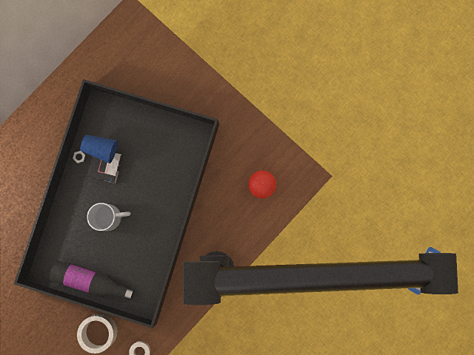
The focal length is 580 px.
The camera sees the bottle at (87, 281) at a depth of 1.58 meters.
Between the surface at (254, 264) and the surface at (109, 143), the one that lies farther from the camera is the surface at (254, 264).
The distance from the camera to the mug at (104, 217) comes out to 1.65 meters.
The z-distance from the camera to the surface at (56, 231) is 1.66 meters.
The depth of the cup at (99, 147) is 1.58 meters.
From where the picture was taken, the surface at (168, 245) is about 1.65 meters away.
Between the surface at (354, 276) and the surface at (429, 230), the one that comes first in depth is the surface at (354, 276).
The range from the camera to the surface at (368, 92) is 2.43 meters.
